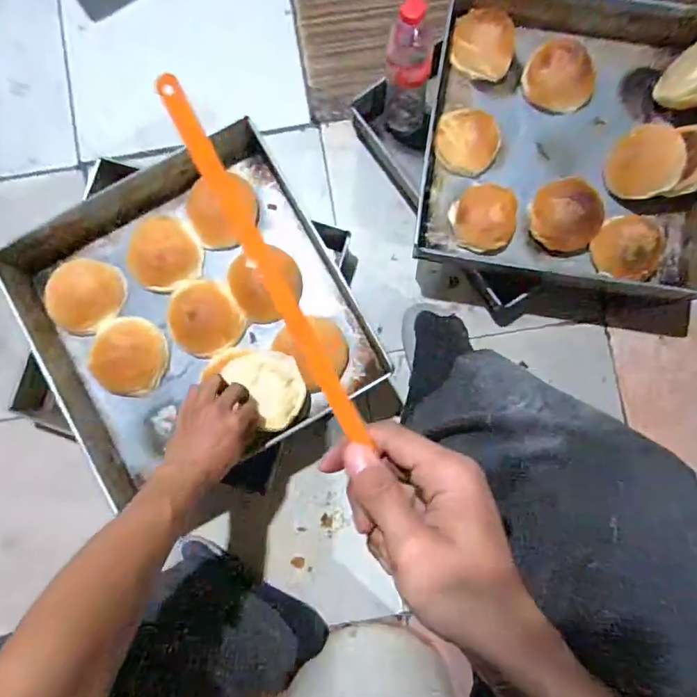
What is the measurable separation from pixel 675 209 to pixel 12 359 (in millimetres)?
1093

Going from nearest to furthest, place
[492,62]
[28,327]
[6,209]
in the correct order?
[28,327]
[492,62]
[6,209]

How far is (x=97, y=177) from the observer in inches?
30.56

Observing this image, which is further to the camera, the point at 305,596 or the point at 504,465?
the point at 305,596

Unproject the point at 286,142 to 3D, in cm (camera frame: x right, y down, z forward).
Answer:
(-10.2, -34.2, 80.9)

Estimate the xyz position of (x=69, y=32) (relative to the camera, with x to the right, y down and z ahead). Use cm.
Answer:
(-48.9, -55.5, 85.6)

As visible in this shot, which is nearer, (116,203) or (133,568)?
(133,568)

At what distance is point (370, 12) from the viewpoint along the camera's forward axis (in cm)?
80.2

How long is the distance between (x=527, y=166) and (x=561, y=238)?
4.92 inches

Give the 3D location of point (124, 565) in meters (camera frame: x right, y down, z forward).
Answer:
(-0.178, 0.172, 0.387)

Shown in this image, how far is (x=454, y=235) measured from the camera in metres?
0.73

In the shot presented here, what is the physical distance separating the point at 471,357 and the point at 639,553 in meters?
0.38

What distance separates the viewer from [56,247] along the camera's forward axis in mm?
702

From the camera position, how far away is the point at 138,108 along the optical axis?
89.9 cm

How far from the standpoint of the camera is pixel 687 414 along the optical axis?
0.81 m

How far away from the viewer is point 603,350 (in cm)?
79.3

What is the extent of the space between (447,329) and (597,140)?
0.38m

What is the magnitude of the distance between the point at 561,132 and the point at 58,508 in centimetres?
101.9

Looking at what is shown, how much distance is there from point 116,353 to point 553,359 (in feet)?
2.25

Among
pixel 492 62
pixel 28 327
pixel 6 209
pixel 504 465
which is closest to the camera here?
pixel 504 465

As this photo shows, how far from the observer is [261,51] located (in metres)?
0.94

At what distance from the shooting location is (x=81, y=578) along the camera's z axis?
0.35 meters

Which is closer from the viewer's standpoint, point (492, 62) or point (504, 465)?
point (504, 465)
